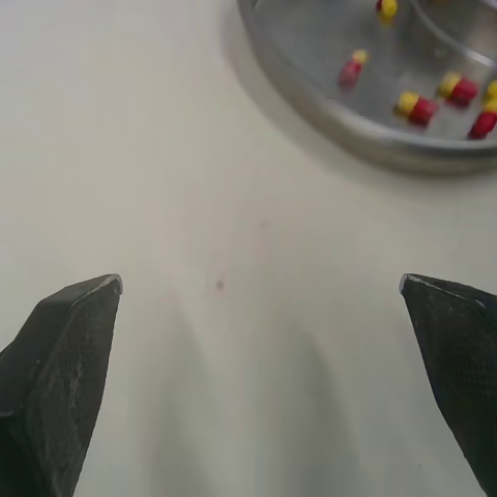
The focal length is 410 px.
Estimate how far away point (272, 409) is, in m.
0.116
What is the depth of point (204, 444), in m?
0.111
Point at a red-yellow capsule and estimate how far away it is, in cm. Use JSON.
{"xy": [418, 109], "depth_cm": 17.6}
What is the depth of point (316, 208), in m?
0.150
